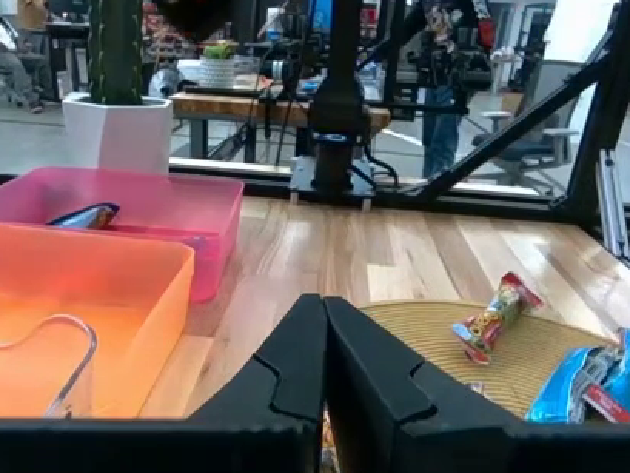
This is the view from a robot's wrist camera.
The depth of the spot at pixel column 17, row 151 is 137.6 inches.
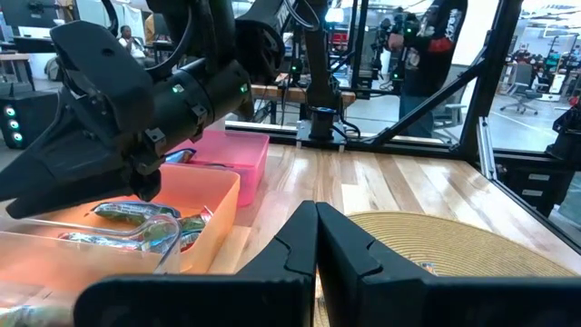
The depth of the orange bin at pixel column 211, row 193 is 17.1 inches.
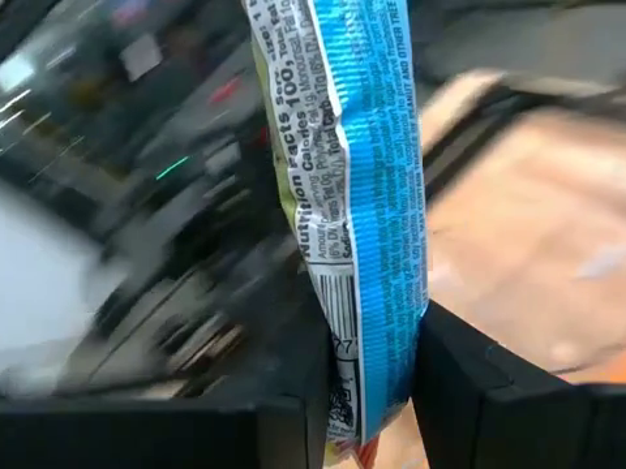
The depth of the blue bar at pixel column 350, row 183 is 3.1 inches.
